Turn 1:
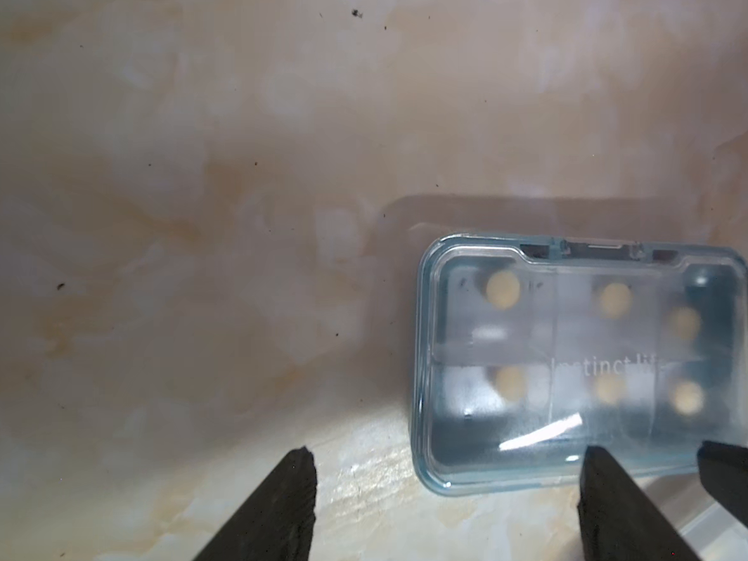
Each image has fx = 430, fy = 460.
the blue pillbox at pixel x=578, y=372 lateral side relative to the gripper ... Right
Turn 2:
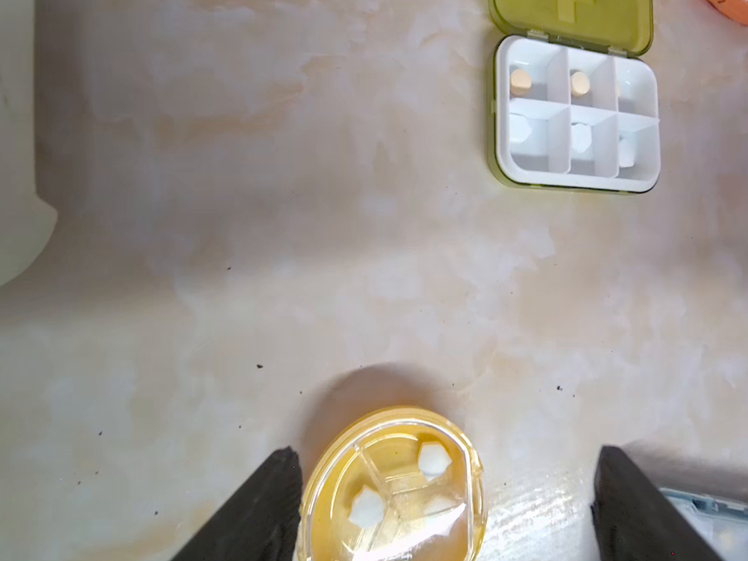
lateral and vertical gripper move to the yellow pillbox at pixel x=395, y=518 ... 0.7 inches left, 3.2 inches down
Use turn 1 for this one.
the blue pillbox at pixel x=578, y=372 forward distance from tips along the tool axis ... 1.7 inches
